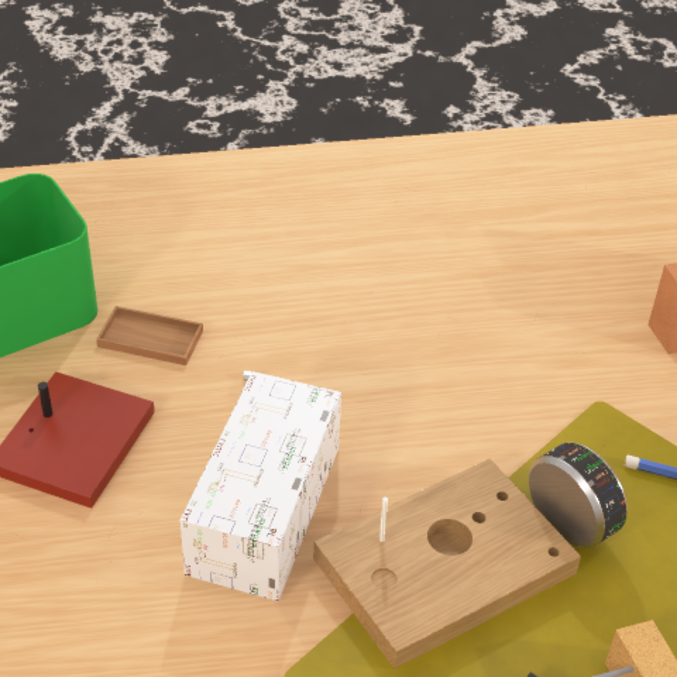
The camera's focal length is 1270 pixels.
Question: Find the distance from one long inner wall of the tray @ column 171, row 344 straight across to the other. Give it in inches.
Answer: 2

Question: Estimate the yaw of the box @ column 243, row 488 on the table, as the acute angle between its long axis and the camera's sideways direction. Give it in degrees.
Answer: 74

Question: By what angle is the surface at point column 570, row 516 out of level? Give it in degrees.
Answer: 90

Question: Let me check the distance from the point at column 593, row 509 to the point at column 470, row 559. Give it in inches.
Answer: 4

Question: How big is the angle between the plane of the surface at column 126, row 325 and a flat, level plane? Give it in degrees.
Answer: 0

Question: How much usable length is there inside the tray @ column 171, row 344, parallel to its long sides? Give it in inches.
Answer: 4

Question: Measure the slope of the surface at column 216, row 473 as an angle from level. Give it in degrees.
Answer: 0

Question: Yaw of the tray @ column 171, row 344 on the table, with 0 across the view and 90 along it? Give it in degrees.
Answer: 14

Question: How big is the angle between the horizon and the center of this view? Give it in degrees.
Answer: 44

